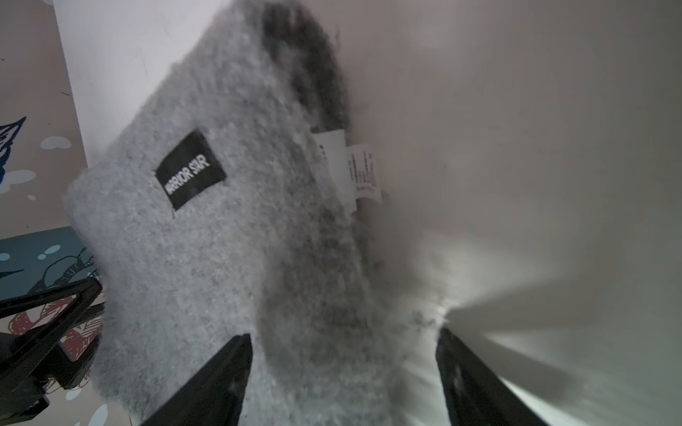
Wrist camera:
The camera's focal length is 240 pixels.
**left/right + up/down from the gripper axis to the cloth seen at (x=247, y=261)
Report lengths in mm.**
Left: 40 millimetres; up: 26 millimetres

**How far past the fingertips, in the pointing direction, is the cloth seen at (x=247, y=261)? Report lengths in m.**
0.018 metres

